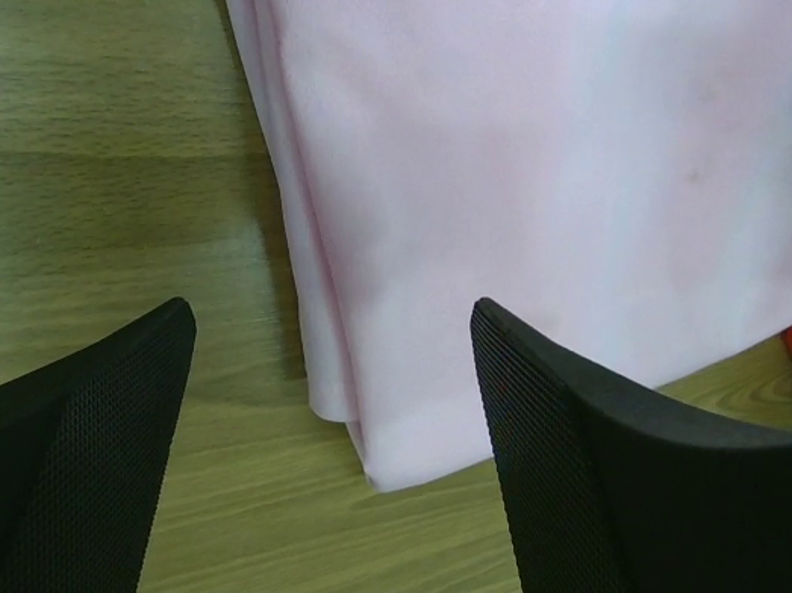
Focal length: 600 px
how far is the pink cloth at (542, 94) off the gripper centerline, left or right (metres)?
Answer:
About 0.06 m right, I think.
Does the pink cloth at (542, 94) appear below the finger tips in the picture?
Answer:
No.
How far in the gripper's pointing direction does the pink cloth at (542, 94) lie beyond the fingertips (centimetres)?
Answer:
7 cm.
